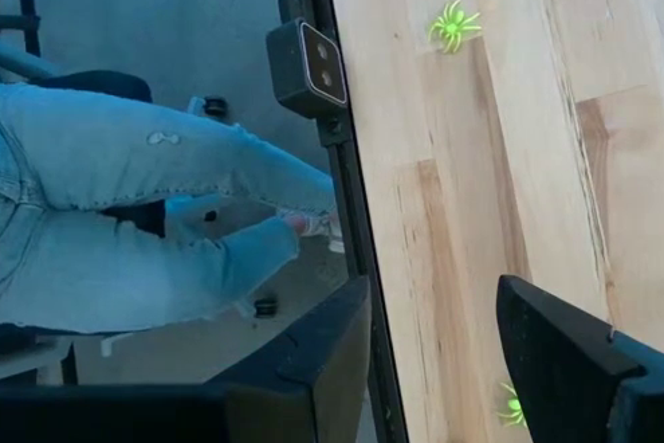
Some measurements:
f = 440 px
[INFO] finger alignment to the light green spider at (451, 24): right: 2 cm, then up: 7 cm
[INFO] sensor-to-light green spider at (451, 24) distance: 28 cm
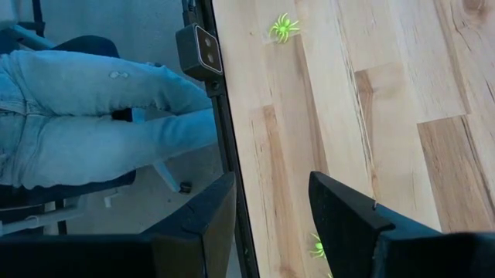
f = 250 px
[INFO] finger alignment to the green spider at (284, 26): right: 2 cm, then up: 7 cm
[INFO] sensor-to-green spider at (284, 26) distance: 28 cm
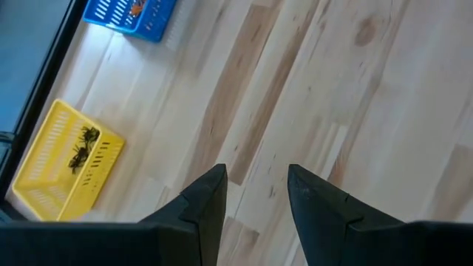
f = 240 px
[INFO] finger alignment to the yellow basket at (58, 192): left: 30 cm, then down: 16 cm
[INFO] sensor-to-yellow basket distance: 38 cm
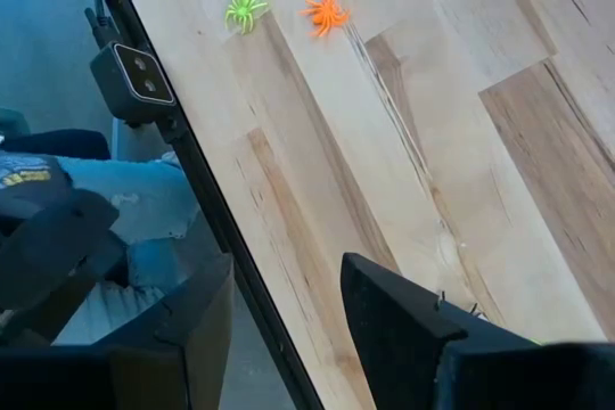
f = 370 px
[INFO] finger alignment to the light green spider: left: 2 cm, then up: 9 cm
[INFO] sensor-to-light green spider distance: 27 cm
